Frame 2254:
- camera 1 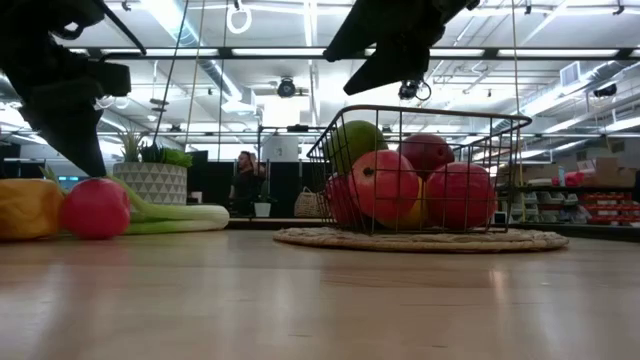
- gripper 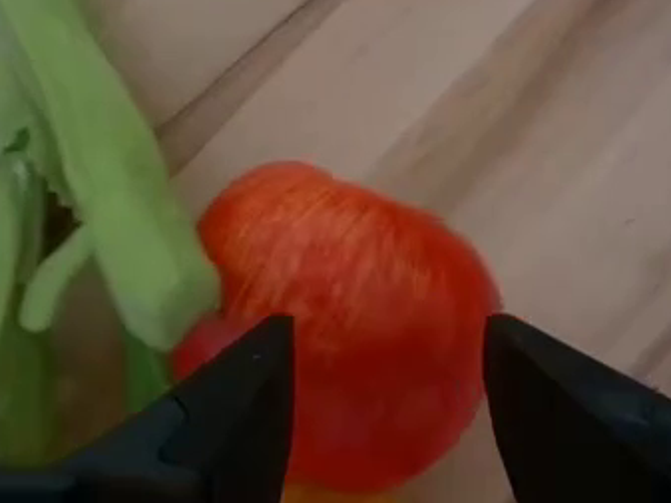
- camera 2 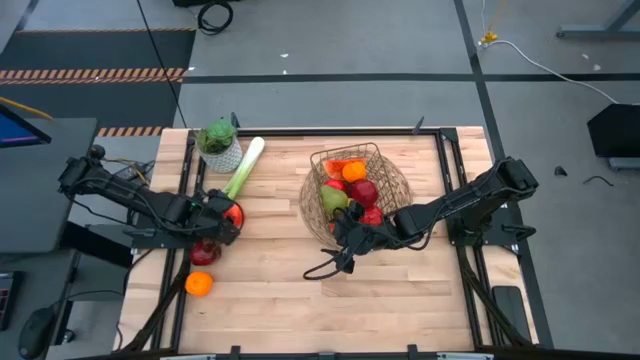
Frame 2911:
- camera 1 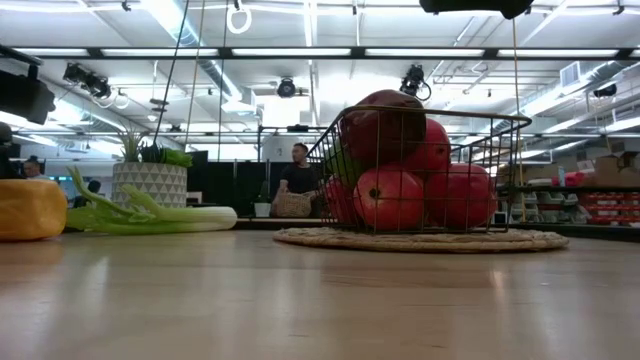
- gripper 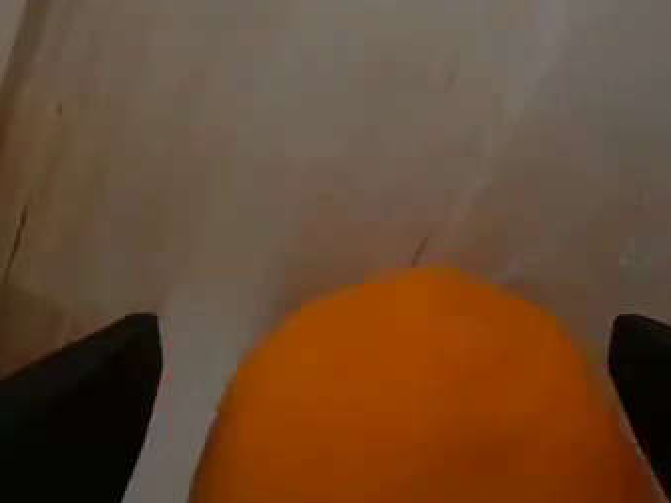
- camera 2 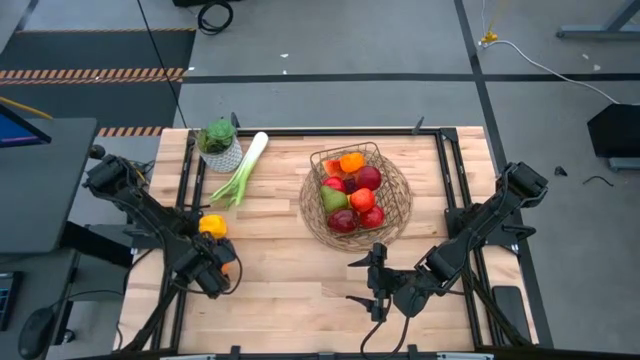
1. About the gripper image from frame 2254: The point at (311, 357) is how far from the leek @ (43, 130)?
~87 millimetres
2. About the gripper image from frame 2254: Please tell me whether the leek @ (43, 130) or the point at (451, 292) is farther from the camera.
the leek @ (43, 130)
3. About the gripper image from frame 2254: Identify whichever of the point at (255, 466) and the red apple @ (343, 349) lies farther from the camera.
the red apple @ (343, 349)
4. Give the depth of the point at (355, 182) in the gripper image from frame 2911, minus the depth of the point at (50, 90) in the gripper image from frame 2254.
-20 millimetres
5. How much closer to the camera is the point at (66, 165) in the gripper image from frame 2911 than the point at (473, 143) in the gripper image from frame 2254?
63 millimetres
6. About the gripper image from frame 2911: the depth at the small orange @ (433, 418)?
~89 millimetres
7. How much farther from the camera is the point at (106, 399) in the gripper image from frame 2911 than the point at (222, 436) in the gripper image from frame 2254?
21 millimetres
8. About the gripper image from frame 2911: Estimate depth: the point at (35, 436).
~69 millimetres
